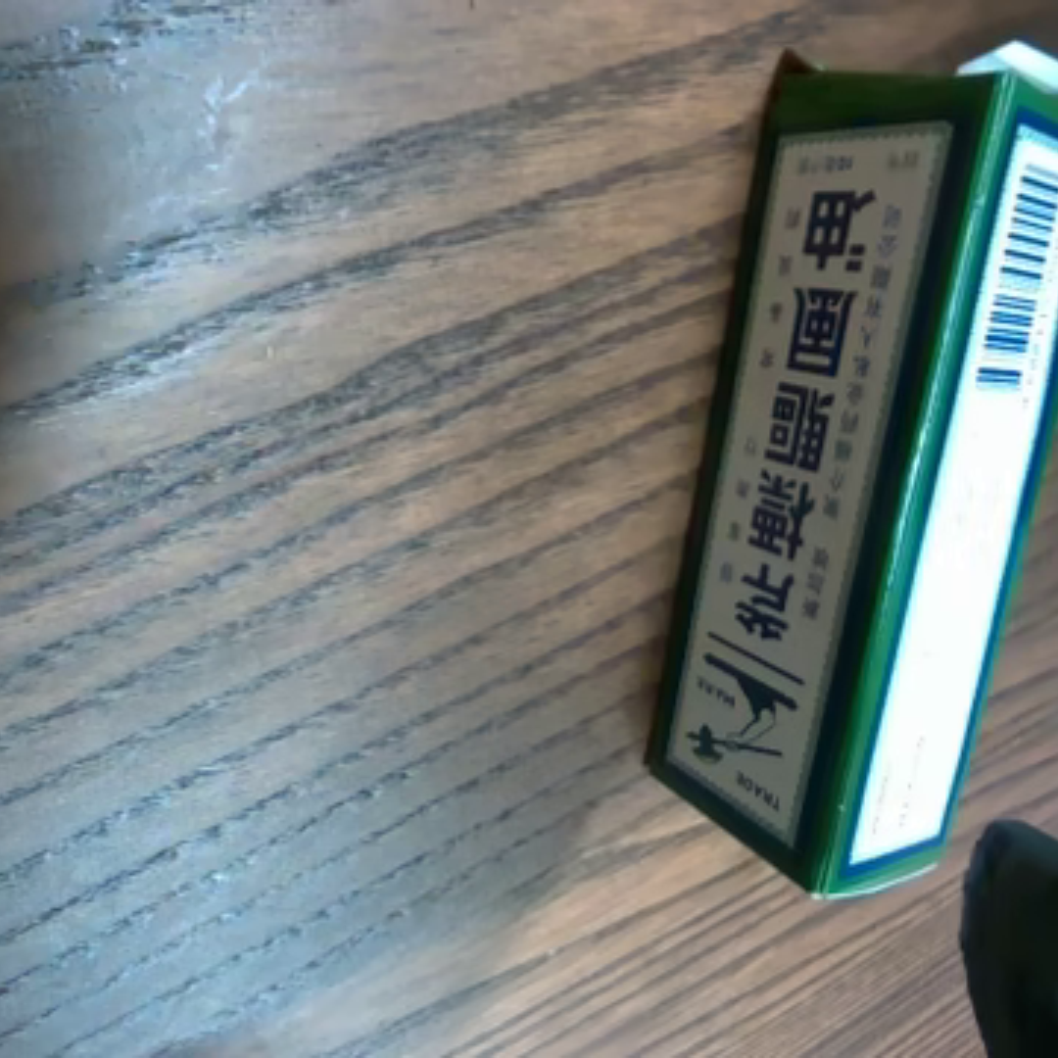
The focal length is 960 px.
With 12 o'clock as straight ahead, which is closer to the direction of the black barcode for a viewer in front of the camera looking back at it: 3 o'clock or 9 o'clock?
9 o'clock
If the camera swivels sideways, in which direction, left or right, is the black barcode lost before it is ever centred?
left
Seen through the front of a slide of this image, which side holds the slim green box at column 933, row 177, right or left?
right
